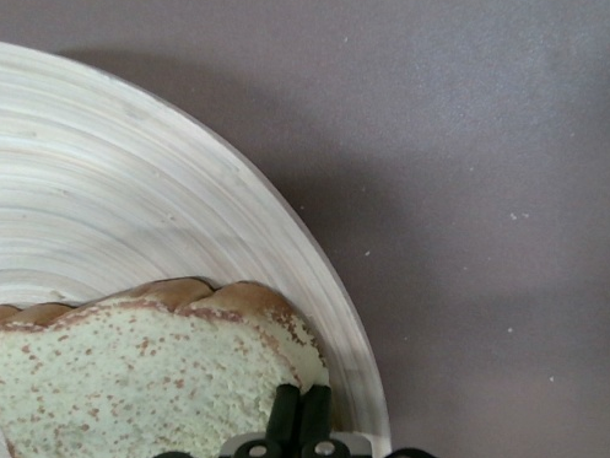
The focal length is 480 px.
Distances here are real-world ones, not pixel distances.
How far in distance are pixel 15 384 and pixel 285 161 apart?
0.135 metres

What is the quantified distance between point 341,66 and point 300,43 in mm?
18

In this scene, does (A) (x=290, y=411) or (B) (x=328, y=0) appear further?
(B) (x=328, y=0)

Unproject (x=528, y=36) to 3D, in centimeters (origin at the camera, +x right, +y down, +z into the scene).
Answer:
(8.1, -7.0, 16.7)

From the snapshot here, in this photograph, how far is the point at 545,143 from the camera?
17.2cm

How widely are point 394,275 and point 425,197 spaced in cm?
3.4

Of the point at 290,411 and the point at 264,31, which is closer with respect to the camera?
the point at 290,411

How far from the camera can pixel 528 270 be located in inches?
7.11

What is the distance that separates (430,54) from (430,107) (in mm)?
19

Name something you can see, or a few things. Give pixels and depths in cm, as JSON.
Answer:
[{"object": "bread", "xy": [124, 386], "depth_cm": 17.8}]

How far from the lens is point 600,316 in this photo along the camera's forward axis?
0.179 metres

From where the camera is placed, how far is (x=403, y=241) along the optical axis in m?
0.186

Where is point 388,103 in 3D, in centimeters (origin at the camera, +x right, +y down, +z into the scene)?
(3.2, -4.7, 17.8)

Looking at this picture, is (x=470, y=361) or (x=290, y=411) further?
(x=470, y=361)

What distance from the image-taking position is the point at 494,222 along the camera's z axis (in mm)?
179

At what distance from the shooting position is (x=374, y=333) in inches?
7.62

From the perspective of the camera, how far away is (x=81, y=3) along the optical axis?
19.0 cm

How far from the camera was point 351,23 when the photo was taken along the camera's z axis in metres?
0.176
